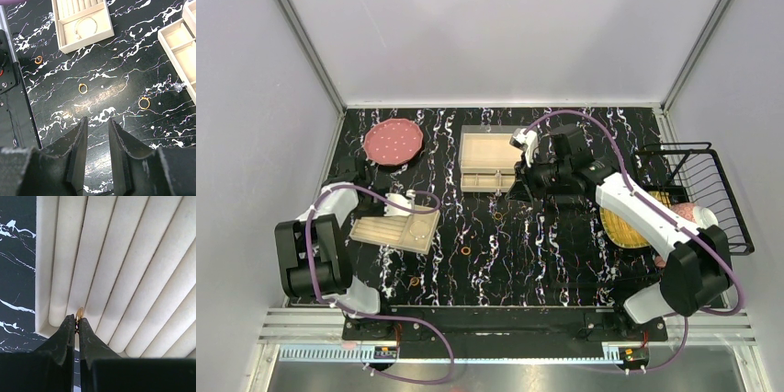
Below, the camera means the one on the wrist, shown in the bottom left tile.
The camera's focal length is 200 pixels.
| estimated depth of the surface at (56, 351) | 8.1 centimetres |
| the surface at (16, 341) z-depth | 26.6 centimetres |
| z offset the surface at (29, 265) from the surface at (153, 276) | 4.2 centimetres |
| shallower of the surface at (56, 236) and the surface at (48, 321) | The surface at (56, 236) |
